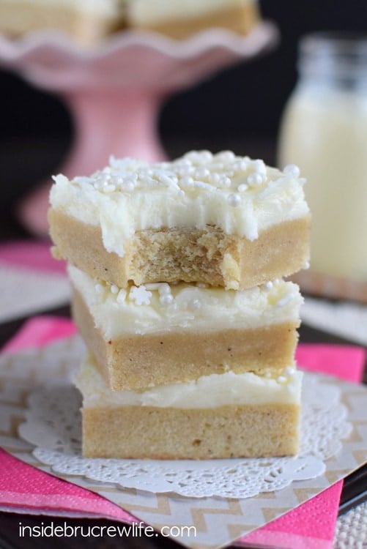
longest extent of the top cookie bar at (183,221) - 7 centimetres
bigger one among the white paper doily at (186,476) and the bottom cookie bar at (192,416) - the white paper doily
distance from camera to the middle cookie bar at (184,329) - 34 centimetres
